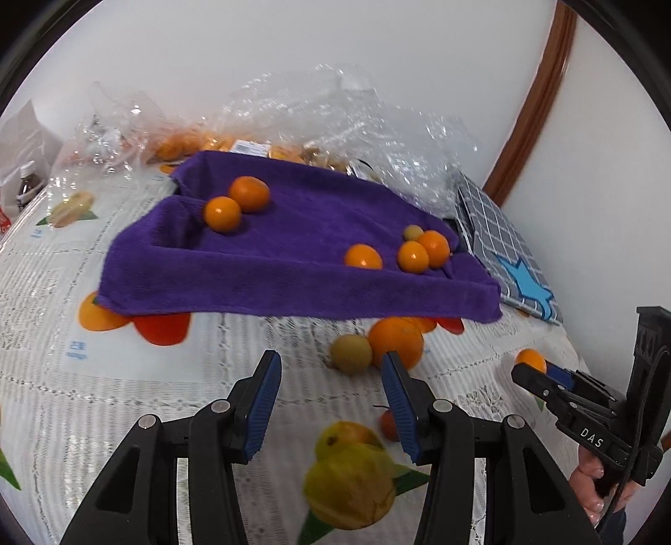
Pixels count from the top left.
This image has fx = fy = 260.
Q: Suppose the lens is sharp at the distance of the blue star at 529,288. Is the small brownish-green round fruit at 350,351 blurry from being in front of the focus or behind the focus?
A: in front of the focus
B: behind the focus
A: A: in front of the focus
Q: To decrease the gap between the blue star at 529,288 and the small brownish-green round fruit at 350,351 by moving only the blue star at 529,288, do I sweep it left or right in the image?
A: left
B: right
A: A: left
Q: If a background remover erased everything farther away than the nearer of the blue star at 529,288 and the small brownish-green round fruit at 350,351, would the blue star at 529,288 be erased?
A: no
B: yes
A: B: yes
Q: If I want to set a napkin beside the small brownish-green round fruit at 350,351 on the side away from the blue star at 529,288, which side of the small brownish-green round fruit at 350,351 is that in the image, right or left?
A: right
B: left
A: B: left
